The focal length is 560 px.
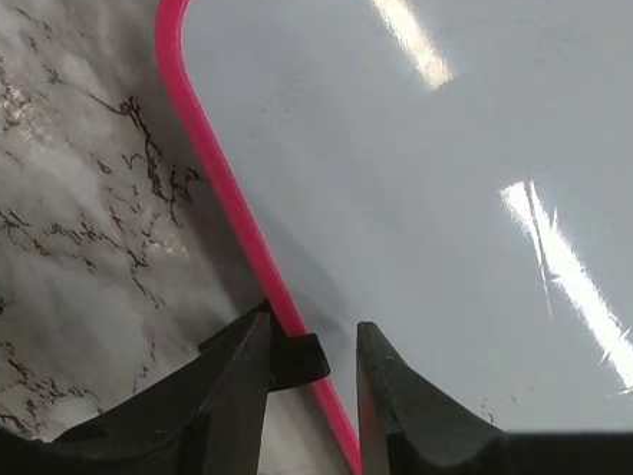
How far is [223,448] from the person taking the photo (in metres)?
0.09

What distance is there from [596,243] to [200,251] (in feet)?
0.38

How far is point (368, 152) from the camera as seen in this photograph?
0.14 m

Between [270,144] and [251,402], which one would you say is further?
[270,144]

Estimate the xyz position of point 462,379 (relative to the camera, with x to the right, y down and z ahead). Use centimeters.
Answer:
(4.4, 4.3, 16.7)

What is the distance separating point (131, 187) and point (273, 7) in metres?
0.06

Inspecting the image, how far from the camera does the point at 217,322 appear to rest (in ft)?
0.57

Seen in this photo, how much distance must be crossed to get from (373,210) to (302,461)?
0.10m

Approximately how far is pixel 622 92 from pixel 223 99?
0.10 metres

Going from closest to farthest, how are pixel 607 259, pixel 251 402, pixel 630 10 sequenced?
1. pixel 251 402
2. pixel 630 10
3. pixel 607 259

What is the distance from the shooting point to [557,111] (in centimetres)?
14.6

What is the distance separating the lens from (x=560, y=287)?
161 mm

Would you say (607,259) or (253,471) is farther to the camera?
(607,259)

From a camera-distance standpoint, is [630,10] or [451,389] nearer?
[630,10]

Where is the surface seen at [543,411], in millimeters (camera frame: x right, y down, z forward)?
(72, 55, 174)

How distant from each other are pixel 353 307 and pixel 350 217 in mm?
26

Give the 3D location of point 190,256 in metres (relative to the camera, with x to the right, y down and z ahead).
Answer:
(-0.037, 0.006, 0.166)

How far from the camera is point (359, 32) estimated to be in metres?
0.13

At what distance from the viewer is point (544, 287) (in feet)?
0.53

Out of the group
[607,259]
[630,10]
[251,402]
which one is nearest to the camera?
[251,402]

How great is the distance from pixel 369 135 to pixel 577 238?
0.07 metres

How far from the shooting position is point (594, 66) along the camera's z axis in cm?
14.2

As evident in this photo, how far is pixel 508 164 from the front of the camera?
0.15 m
